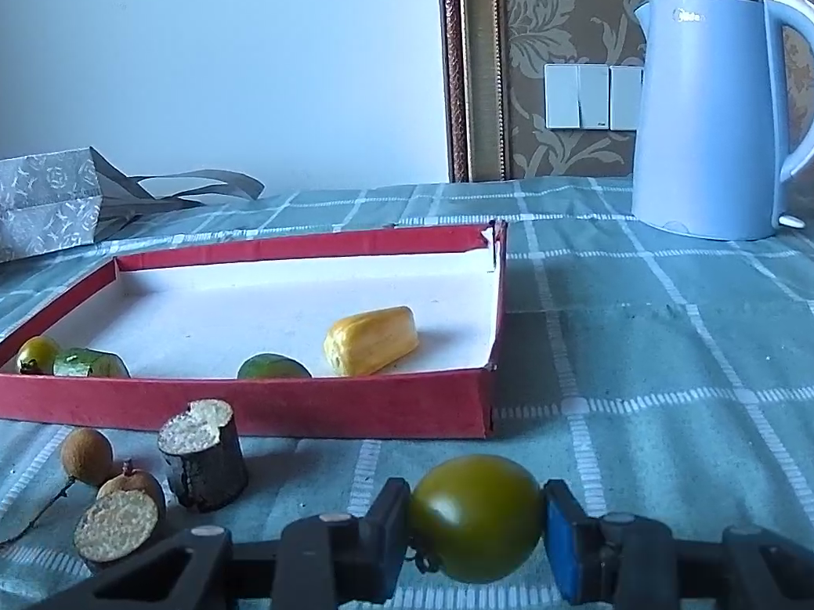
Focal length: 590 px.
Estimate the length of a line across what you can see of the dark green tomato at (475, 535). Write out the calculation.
Real size ~ 3.0 cm
Endpoints: (475, 454), (475, 583)
Size in the image = 583 - 454 = 129 px
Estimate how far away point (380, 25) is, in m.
0.696
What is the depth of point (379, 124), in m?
0.757
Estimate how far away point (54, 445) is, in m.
0.247
